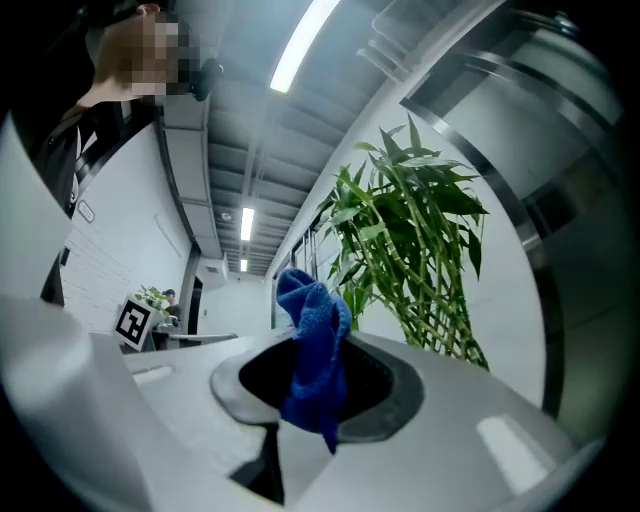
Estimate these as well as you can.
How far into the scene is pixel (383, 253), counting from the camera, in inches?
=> Around 16.6 in
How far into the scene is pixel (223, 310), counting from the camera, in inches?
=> Around 163.7 in
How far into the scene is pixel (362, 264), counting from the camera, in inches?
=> Around 23.4 in
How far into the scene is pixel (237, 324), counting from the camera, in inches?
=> Around 161.4 in
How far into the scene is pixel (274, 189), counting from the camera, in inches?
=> Around 101.1 in
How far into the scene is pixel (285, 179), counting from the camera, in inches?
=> Around 95.1 in
